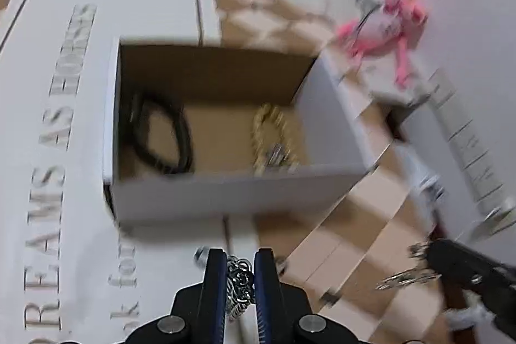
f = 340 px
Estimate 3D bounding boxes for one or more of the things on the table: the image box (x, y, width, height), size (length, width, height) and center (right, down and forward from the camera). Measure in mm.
1. white cardboard box: [103, 42, 271, 182]; [182, 129, 69]; [-21, -32, 255] mm

